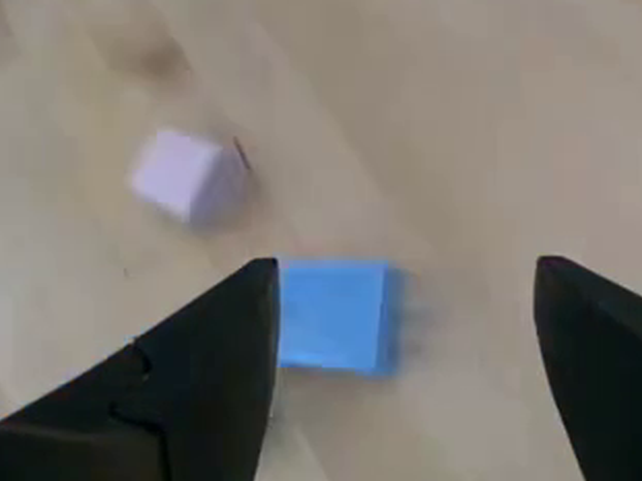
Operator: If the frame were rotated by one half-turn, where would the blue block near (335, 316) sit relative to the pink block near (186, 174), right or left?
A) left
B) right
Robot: A)
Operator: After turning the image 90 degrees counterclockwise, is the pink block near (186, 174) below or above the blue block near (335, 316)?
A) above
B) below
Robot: B)
